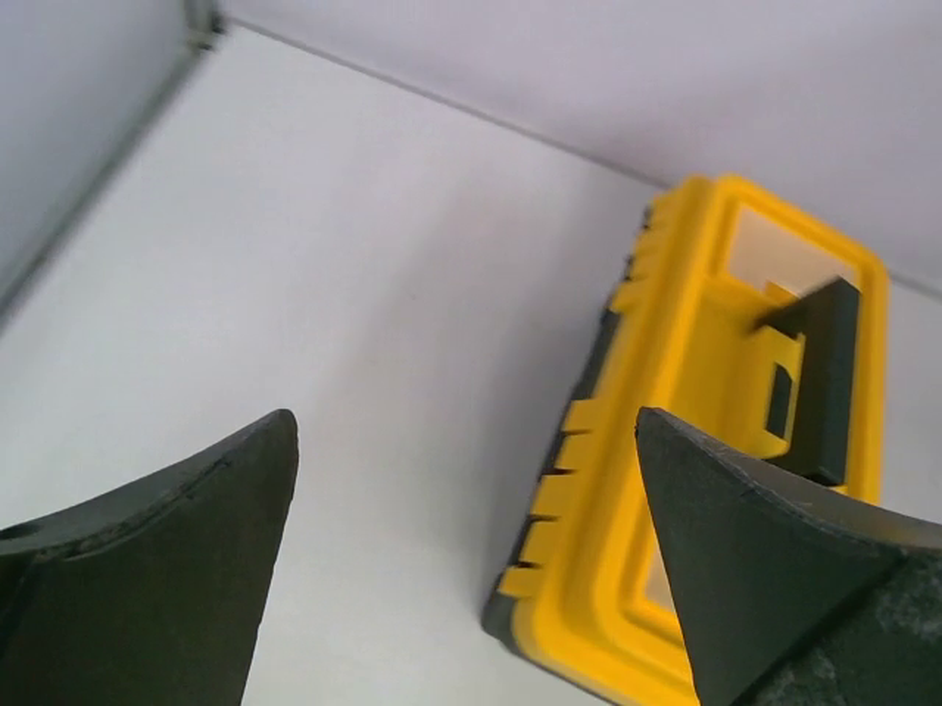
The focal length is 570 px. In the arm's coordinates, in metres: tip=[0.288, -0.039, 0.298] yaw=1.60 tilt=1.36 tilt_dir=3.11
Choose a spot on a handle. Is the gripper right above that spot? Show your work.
Handle: at (822, 315)
Spot straight below the gripper: (371, 566)
Error right in the picture ≈ 0.227 m
Error up in the picture ≈ 0.116 m
Picture right, in the arm's axes = (cos(yaw), sin(yaw)) = (cos(1.60), sin(1.60)) = (-0.029, 1.000)
Picture up, in the arm's axes = (-sin(yaw), cos(yaw)) = (-1.000, -0.029)
Move = error right · picture right + error up · picture up = 0.227 · (-0.029, 1.000) + 0.116 · (-1.000, -0.029) = (-0.123, 0.224) m
Goal = tip + move = (0.288, -0.039) + (-0.123, 0.224) = (0.165, 0.185) m
Distance to move = √((-0.123)² + 0.224²) = 0.256 m
Lined up (within 0.02 m)? 0.256 ≥ 0.02, so no
